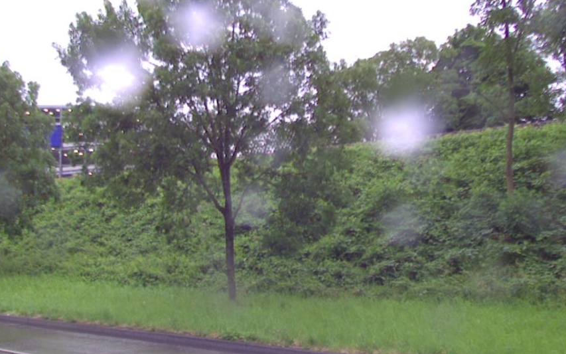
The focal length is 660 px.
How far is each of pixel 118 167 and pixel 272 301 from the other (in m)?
5.22

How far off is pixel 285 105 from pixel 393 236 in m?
8.11

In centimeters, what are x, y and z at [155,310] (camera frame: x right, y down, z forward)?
(-330, 334, 1669)

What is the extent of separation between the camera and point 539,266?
16.9 m

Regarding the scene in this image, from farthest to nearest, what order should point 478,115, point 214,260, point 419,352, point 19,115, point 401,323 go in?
point 478,115, point 19,115, point 214,260, point 401,323, point 419,352

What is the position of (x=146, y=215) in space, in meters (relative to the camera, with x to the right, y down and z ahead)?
(-6.43, 1.74, 30.79)

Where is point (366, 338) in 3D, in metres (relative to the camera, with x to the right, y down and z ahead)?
(1.35, 2.56, 10.78)

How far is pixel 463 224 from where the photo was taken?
2030 centimetres

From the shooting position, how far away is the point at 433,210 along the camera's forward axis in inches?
855

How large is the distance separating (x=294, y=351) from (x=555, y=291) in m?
7.27

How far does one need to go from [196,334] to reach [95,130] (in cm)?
528

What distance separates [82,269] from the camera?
2480 centimetres

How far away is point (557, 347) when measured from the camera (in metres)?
9.78

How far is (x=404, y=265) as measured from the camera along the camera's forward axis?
1969 centimetres

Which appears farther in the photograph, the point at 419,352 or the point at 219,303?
the point at 219,303

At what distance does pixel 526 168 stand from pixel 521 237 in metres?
4.26

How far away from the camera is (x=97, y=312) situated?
593 inches

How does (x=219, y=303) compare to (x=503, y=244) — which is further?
(x=503, y=244)

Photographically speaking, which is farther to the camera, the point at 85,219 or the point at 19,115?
the point at 85,219

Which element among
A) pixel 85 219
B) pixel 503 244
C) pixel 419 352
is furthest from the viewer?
pixel 85 219

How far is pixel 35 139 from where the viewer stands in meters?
26.7

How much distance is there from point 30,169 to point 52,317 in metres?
10.8

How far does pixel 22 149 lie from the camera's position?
83.2 ft
